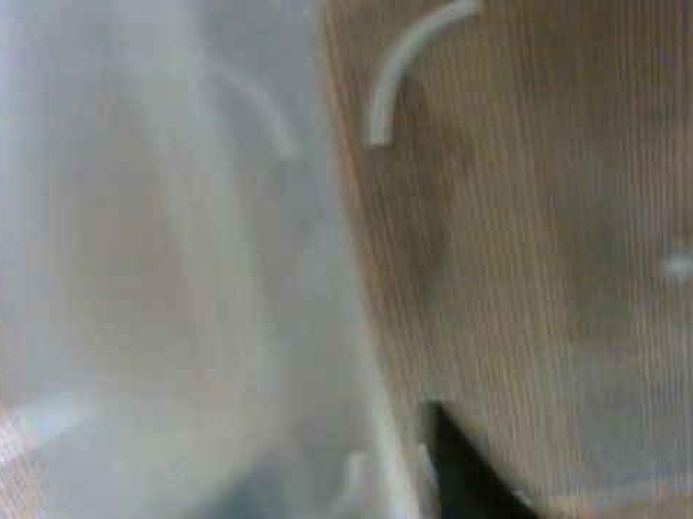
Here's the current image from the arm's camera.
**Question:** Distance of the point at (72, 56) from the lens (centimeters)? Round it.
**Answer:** 11 centimeters or so.

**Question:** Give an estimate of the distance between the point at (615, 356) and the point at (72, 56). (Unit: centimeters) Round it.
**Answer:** It's about 16 centimeters.

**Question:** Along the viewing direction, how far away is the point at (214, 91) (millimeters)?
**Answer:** 113 millimeters from the camera.

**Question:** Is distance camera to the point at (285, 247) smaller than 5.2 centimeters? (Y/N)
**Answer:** N

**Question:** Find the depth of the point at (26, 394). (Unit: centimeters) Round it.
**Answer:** Maybe 14 centimeters.

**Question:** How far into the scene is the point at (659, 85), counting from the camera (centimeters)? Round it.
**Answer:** 11 centimeters or so.

